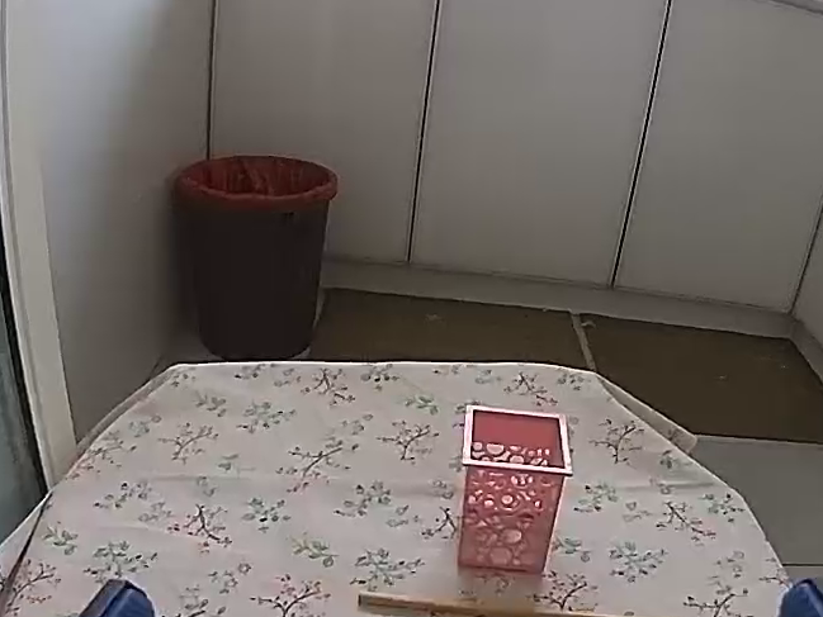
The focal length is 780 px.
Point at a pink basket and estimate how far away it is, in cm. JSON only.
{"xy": [531, 479], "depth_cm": 54.7}
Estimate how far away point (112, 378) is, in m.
1.046
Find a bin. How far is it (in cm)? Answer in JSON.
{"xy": [250, 216], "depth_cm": 114.2}
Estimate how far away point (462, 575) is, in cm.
58.3
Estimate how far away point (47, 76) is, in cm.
71.2
